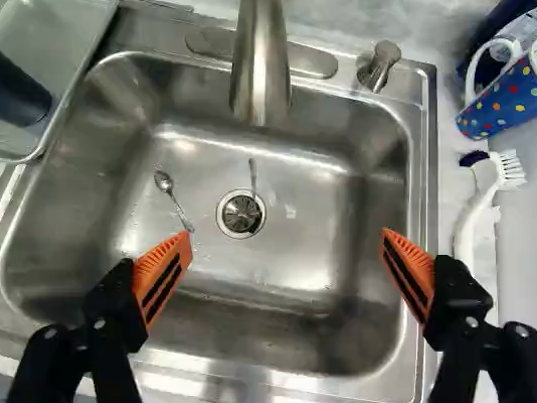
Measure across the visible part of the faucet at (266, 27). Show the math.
True span ~ 3.7 cm
Opposite edges: (236, 27), (285, 27)
Span in the image = 285 - 236 = 49 px
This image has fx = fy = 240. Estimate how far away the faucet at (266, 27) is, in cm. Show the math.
Depth = focal length * true span / span in the image = 240 * 3.7 / 49 = 18.1 cm
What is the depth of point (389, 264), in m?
0.166
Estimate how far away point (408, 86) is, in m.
0.419
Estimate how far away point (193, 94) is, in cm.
47.1
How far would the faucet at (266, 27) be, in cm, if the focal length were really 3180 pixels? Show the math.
Depth = focal length * true span / span in the image = 3180 * 3.7 / 49 = 240.1 cm
